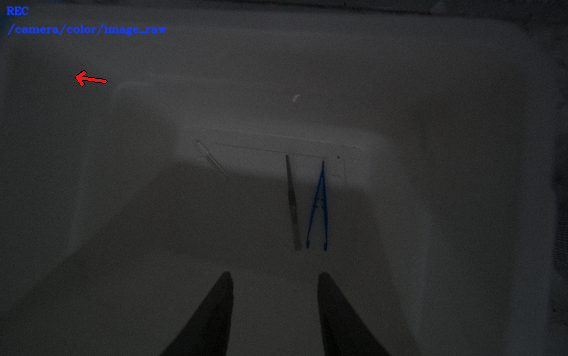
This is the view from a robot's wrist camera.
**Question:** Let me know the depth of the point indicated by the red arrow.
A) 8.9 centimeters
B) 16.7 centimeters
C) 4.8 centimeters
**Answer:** B) 16.7 centimeters

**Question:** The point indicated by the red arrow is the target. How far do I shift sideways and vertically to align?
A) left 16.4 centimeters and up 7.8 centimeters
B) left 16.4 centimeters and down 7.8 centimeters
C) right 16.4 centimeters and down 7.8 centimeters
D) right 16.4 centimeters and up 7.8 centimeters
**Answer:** A) left 16.4 centimeters and up 7.8 centimeters

